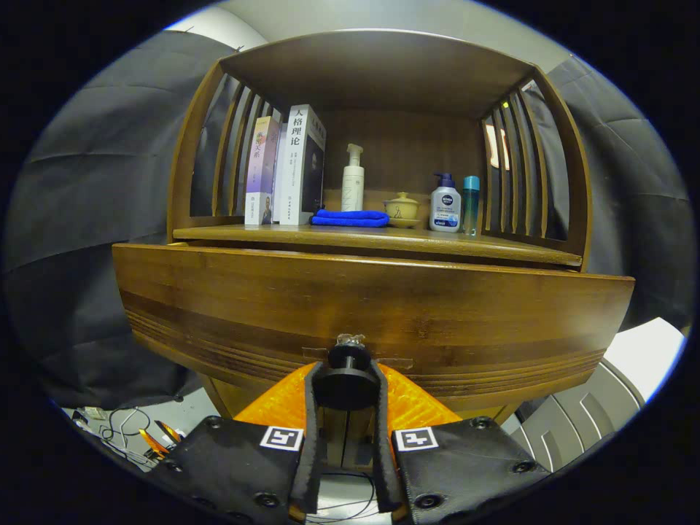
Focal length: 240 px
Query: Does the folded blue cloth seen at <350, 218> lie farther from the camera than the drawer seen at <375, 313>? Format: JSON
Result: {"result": true}
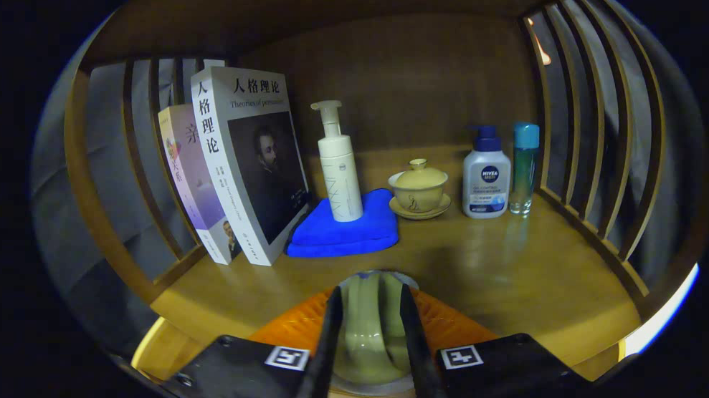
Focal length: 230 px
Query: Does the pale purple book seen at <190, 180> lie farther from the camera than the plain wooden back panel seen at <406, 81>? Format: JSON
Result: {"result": false}
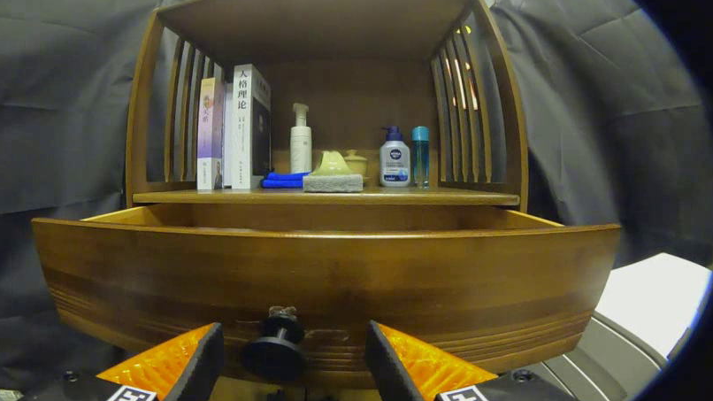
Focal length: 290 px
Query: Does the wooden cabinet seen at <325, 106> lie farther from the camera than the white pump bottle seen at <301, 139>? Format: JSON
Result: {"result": true}
